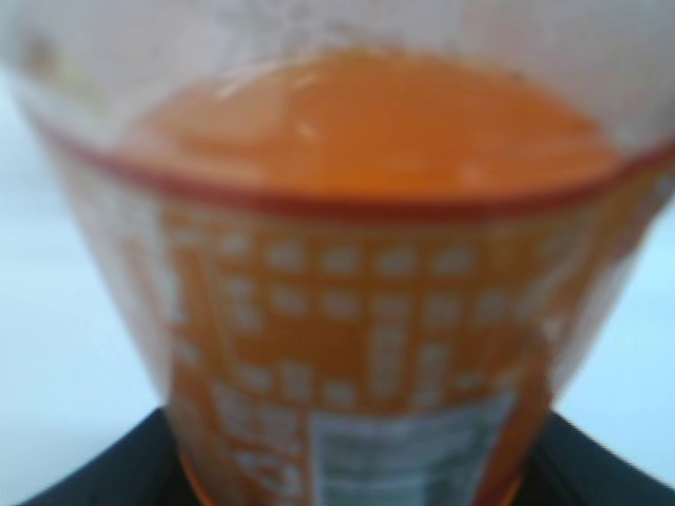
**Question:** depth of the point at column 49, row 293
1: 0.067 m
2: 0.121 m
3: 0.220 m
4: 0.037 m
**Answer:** 3

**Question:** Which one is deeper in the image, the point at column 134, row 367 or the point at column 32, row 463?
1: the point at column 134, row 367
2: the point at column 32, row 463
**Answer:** 1

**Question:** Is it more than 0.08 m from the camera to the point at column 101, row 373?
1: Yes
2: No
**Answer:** 1

